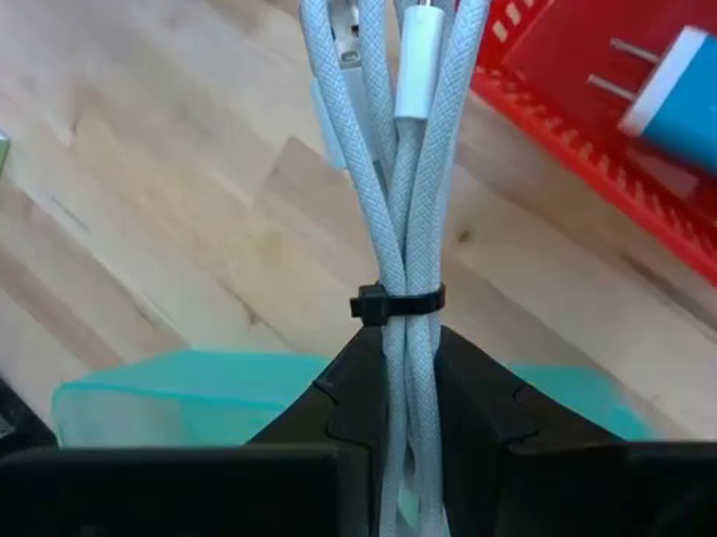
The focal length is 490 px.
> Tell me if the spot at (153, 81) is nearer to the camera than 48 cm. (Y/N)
Y
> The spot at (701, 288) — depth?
approximately 17.6 cm
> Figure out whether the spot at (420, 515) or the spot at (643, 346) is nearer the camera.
the spot at (420, 515)
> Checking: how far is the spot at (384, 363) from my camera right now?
approximately 8.4 cm
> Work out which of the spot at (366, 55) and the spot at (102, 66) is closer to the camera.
the spot at (366, 55)
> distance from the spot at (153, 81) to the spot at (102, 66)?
approximately 3.6 cm
